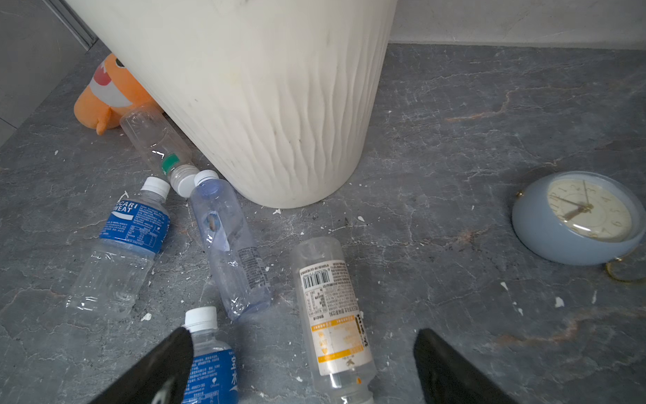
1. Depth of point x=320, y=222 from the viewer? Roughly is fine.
31 cm
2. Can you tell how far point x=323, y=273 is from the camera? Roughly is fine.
22 cm
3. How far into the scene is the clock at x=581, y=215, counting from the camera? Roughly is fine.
24 cm
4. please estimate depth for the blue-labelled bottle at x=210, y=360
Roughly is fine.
20 cm
